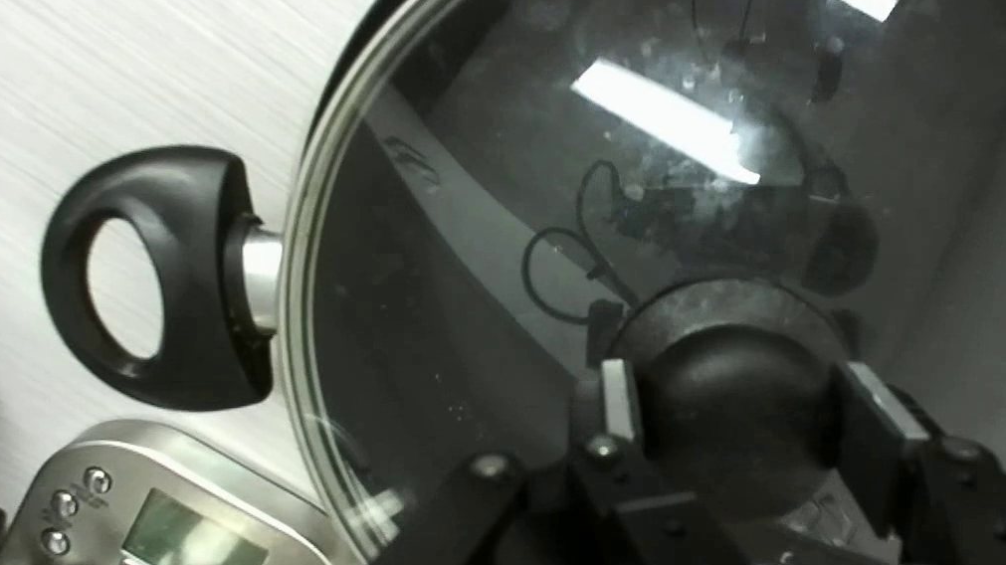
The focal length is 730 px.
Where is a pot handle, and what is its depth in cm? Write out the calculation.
Location: (172, 189)
Opposite edges: (146, 151), (162, 407)
Apparent size = √((162 − 146)² + (407 − 151)²) = 256 px
Real size ≈ 7.8 cm
Distance = focal length × real size / apparent size = 730 × 7.8 / 256 = 22.2 cm
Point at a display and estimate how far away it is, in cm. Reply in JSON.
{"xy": [177, 540], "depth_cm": 34.7}
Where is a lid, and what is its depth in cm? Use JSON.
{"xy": [885, 137], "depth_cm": 18.6}
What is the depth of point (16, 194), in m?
0.321
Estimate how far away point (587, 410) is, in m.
0.147
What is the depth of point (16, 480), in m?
0.374
